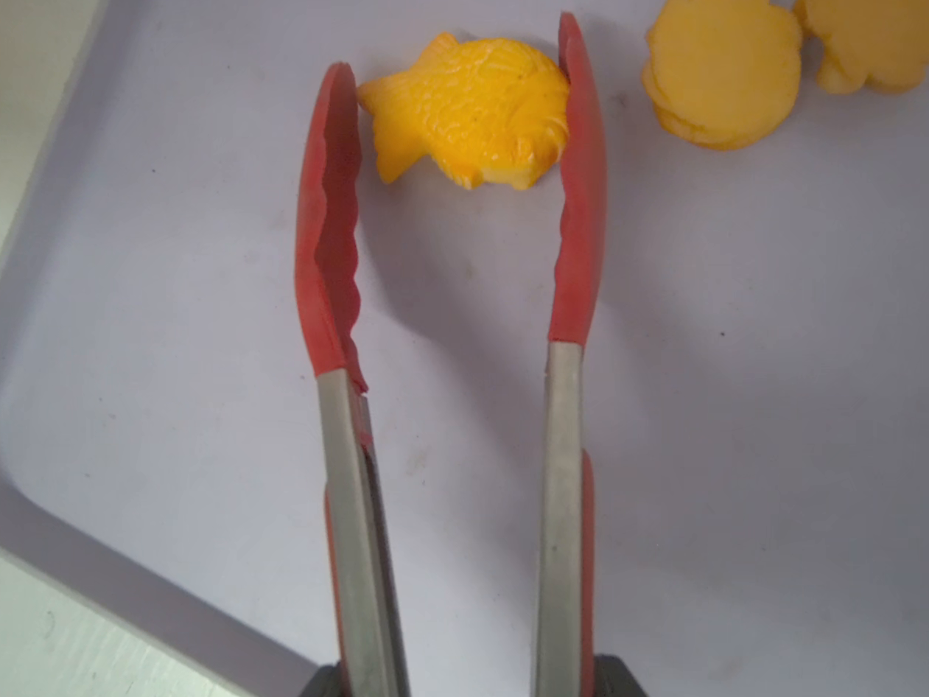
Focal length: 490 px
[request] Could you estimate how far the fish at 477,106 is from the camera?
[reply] 12.8 centimetres
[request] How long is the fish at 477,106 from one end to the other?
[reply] 5.4 centimetres
